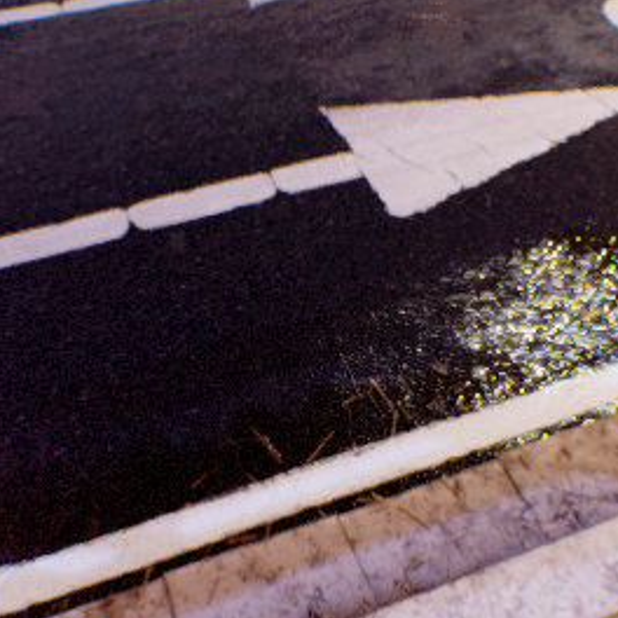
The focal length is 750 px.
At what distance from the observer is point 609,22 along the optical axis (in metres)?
4.32

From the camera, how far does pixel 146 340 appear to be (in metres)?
2.79

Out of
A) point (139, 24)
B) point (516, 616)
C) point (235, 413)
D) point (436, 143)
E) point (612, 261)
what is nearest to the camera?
point (516, 616)

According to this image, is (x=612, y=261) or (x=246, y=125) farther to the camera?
(x=246, y=125)

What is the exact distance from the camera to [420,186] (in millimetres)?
3361

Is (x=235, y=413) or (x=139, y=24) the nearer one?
(x=235, y=413)

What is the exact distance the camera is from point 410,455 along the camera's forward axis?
2.40m

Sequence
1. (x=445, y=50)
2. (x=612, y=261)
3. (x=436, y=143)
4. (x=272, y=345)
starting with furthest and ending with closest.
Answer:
(x=445, y=50), (x=436, y=143), (x=612, y=261), (x=272, y=345)

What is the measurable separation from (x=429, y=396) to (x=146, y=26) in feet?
9.90

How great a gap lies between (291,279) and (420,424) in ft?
2.75

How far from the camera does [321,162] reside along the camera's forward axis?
11.5 ft

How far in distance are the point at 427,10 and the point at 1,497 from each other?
11.7 feet

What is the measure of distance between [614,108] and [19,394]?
119 inches

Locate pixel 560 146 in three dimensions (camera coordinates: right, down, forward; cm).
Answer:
(119, -75, 352)

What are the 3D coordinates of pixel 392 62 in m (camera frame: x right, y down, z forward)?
(0.46, -1.31, 4.10)

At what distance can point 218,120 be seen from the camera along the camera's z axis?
378cm

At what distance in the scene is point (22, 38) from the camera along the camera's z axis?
14.5 feet

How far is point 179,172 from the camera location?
350 cm

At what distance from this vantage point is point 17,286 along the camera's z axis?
3.02m

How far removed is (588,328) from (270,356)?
118 cm

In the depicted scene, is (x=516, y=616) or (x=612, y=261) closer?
(x=516, y=616)

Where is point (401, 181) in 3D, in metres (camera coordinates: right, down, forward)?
(0.42, -0.56, 3.39)

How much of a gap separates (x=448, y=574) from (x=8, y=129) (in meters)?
3.00
